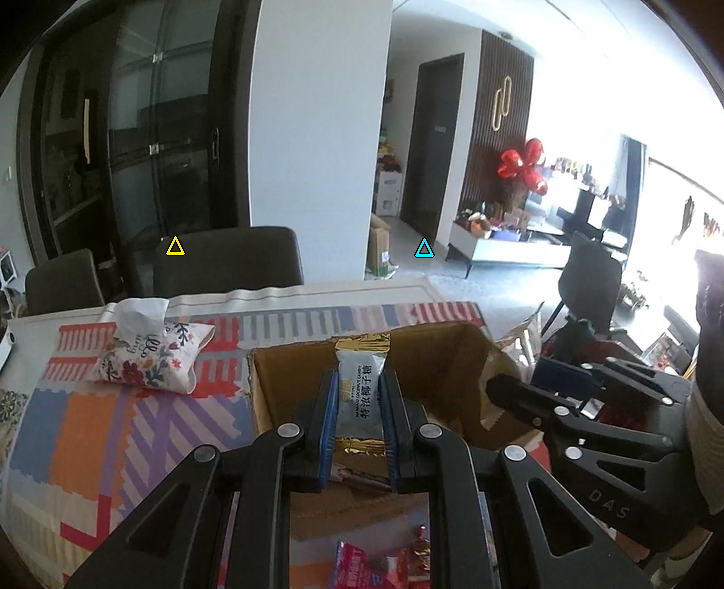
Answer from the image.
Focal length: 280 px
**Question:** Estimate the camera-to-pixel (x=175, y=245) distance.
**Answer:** 53.5 cm

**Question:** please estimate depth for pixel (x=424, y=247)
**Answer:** 277.2 cm

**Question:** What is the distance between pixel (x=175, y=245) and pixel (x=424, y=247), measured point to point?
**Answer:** 254.2 cm

